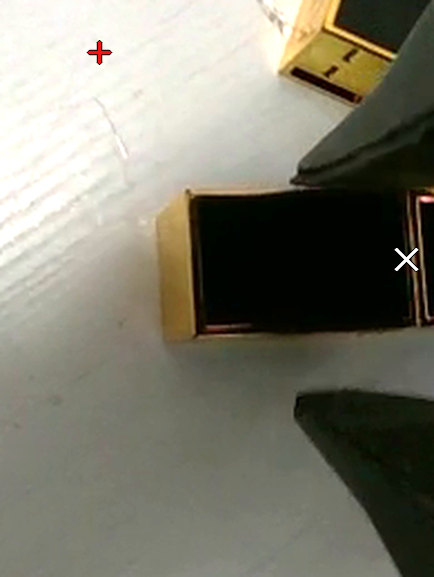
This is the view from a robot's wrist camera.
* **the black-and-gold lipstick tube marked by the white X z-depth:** 13.9 centimetres.
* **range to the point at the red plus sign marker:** 15.2 centimetres.
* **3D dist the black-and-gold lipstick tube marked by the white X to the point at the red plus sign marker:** 6.4 centimetres.
